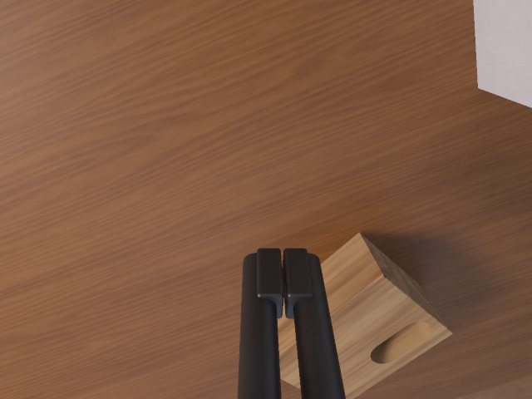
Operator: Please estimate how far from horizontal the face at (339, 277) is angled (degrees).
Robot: 90°.
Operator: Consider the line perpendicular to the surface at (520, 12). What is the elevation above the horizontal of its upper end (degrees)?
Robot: 0°.
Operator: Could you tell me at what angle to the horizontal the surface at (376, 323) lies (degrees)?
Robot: 0°.
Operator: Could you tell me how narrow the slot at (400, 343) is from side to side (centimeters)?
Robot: 1.9cm.
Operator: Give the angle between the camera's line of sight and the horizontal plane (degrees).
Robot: 60°.
